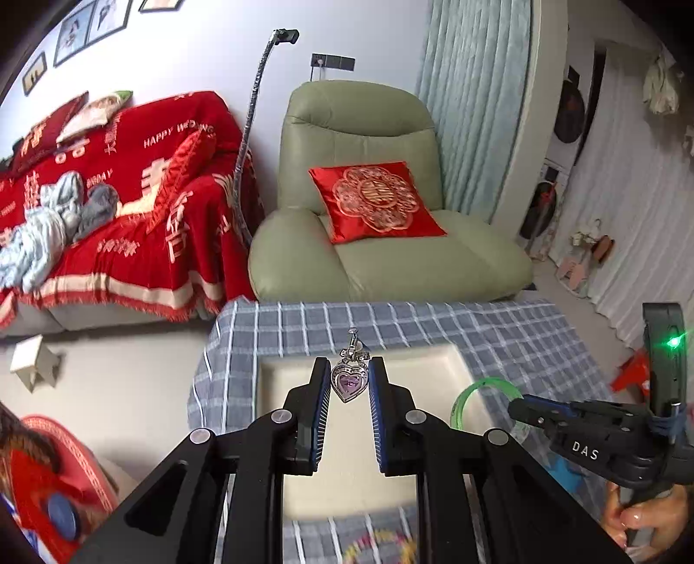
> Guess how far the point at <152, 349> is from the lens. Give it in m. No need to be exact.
0.91 metres from the camera.
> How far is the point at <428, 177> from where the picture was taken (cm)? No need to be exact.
Close to 116 centimetres.
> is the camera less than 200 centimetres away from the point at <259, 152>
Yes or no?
yes
